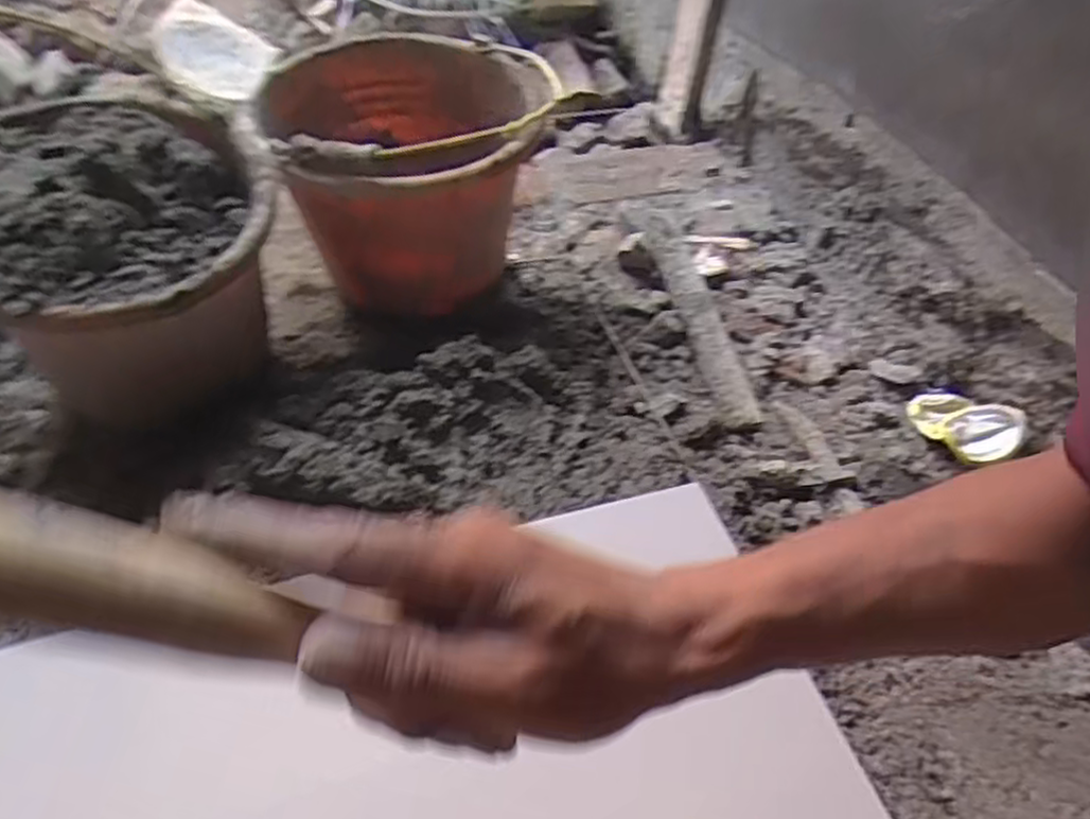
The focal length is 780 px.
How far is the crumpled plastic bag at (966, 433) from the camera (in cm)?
70.2
